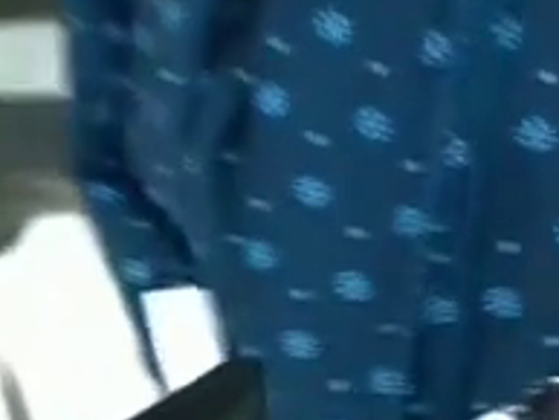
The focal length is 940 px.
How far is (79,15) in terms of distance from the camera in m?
0.20

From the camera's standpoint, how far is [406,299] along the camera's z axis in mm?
140

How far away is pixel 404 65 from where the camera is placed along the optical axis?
0.14m

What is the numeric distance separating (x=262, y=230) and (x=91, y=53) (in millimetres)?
66

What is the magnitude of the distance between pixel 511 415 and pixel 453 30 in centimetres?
5.7

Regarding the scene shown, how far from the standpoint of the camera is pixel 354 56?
143mm

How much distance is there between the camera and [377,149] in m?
0.14

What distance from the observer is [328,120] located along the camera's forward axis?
5.74 inches

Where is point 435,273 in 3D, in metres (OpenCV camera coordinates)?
(0.024, 0.010, 0.138)

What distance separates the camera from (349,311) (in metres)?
0.15

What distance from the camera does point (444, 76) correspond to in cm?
13.6

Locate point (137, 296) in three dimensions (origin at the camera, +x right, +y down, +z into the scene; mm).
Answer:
(-28, 18, 201)

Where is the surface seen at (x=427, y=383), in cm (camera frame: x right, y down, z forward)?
(2.3, 2.7, 14.1)

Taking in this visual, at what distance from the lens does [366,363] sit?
14.5 centimetres
